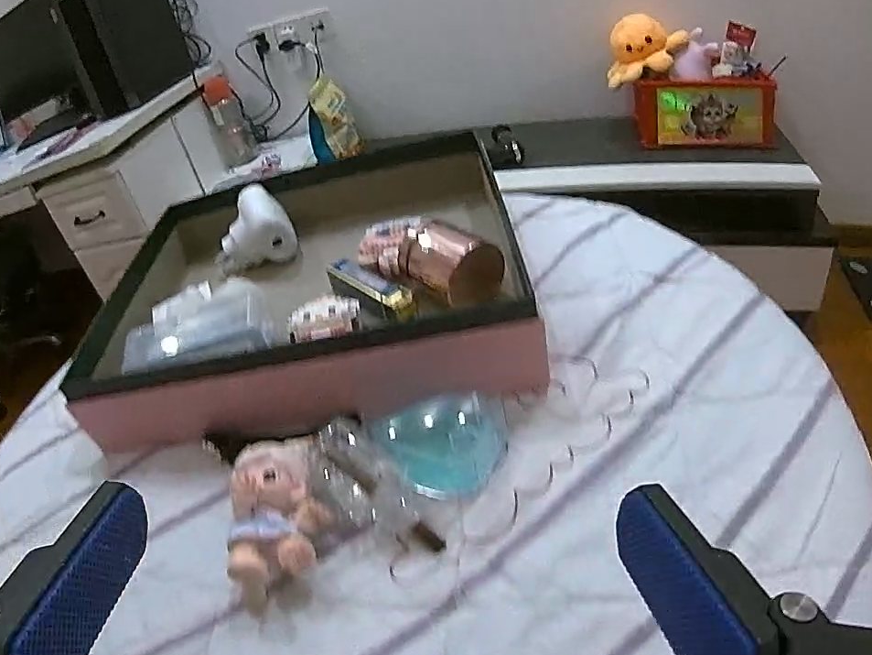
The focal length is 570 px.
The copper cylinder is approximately 0.04 m in width.
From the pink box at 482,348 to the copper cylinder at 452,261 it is 0.07 m.
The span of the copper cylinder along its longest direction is 0.07 m.
